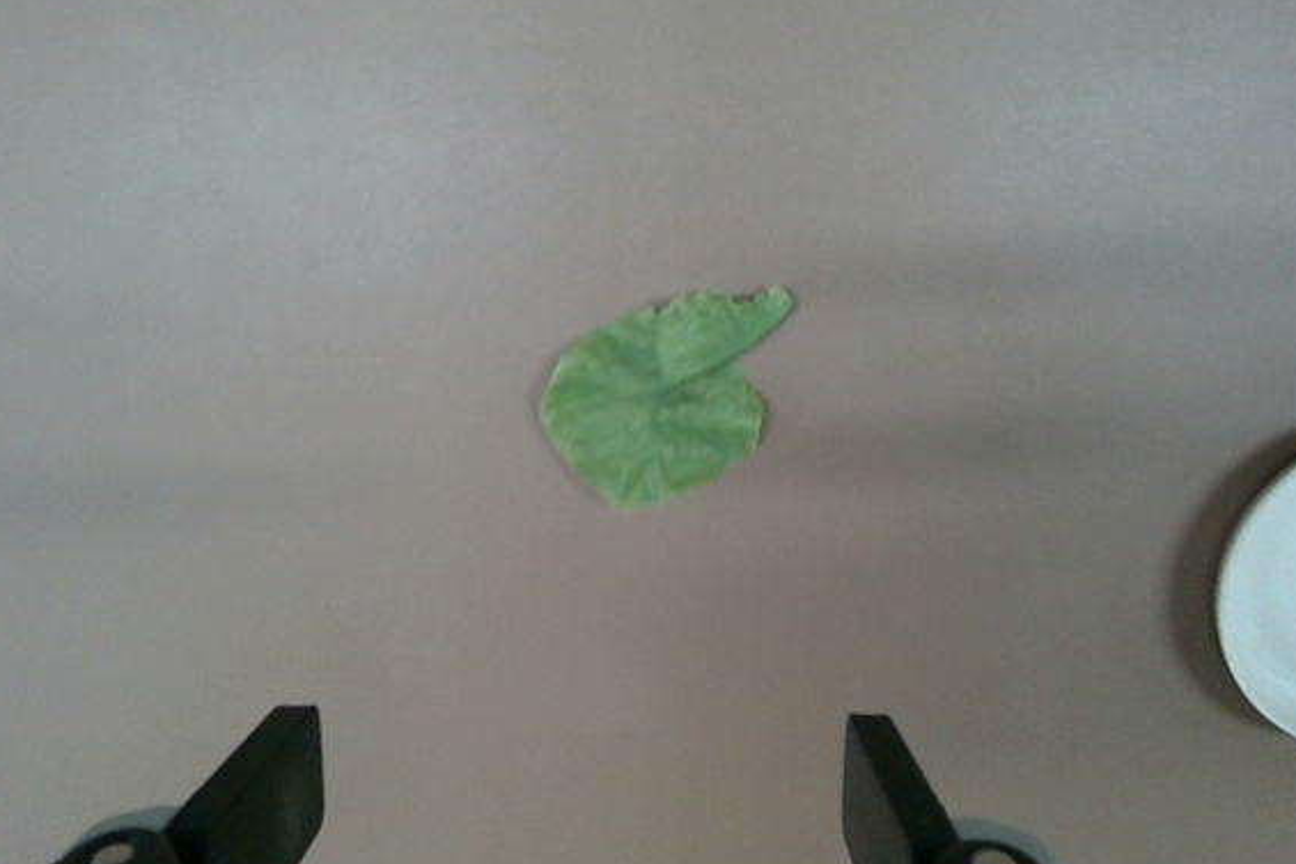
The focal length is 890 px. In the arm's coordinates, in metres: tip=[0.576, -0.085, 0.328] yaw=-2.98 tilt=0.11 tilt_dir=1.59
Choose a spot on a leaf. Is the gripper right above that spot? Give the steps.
Leaf: at (650, 406)
Where the gripper would land: (630, 416)
Gap right in the picture: about 0.011 m
Gap up in the picture: about 0.005 m
Picture right, in the arm's axes = (cos(yaw), sin(yaw)) = (cos(-2.98), sin(-2.98)) = (-0.987, -0.161)
Picture up, in the arm's axes = (-sin(yaw), cos(yaw)) = (0.161, -0.987)
Move = gap right * picture right + gap up * picture up = 0.011 * (-0.987, -0.161) + 0.005 * (0.161, -0.987) = (-0.010, -0.007) m
New position = tip + move = (0.576, -0.085) + (-0.010, -0.007) = (0.566, -0.092) m
Distance to move = sqrt((-0.010)^2 + (-0.007)^2) = 0.012 m
Lined up (within 0.02 m)? 0.012 < 0.02, so yes
